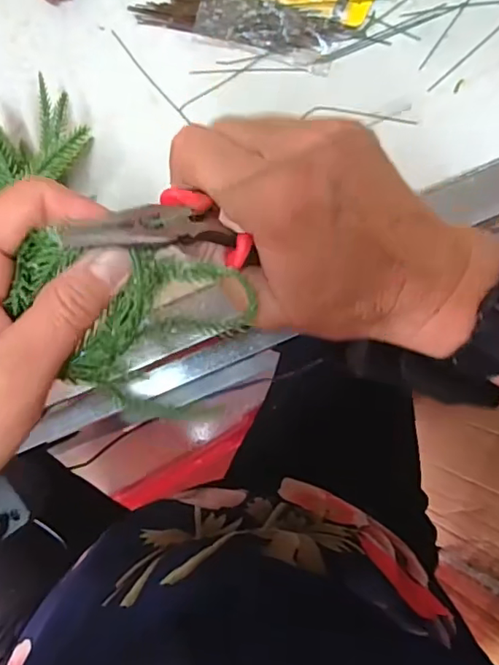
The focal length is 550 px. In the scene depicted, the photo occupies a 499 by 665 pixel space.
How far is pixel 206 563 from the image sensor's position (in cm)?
31.3

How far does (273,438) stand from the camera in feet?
1.938

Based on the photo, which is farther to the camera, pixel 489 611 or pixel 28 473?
pixel 489 611

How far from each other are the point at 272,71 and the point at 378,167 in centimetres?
16.9

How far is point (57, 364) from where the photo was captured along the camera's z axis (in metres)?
0.178

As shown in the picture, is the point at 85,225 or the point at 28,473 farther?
the point at 28,473

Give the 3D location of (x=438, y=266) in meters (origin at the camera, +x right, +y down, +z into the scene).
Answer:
(0.070, -0.025, 0.220)

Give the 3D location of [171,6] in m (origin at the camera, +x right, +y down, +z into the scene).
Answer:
(-0.052, -0.212, 0.359)

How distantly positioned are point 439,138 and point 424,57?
0.053m

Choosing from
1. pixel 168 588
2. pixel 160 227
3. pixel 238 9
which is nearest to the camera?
pixel 160 227

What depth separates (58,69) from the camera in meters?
0.355

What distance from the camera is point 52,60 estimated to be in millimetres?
356

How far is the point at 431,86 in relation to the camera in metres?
0.356

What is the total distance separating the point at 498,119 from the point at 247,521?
302 millimetres

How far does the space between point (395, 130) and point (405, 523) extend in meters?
0.366

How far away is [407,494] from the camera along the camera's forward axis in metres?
0.554

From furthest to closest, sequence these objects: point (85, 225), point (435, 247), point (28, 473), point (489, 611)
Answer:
point (489, 611) > point (28, 473) > point (435, 247) > point (85, 225)

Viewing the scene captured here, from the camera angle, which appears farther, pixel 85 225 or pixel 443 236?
pixel 443 236

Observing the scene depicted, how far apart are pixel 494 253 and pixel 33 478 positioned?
1.652 feet

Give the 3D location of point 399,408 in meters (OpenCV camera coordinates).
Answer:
(0.151, 0.079, 0.589)

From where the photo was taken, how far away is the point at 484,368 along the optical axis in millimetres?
231

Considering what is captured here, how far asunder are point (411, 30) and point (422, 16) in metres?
0.011

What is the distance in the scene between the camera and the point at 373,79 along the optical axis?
0.354m
